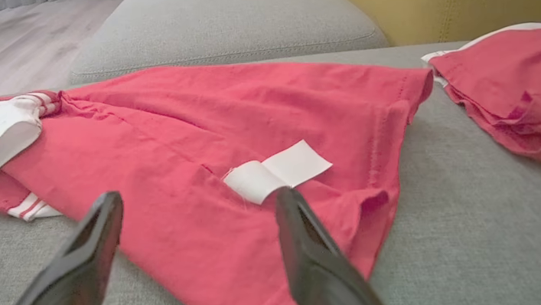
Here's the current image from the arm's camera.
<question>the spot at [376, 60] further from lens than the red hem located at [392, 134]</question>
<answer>Yes</answer>
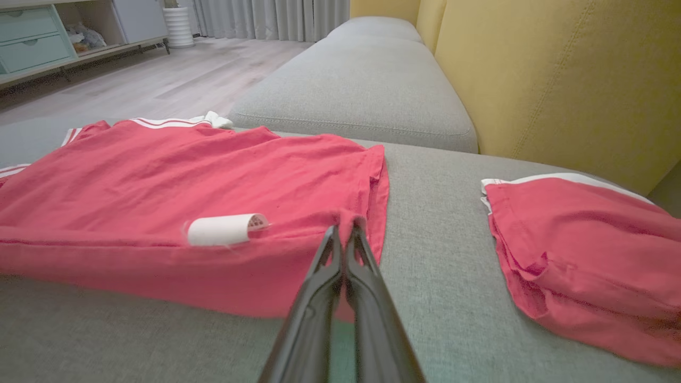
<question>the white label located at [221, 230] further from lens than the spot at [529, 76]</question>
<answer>No</answer>
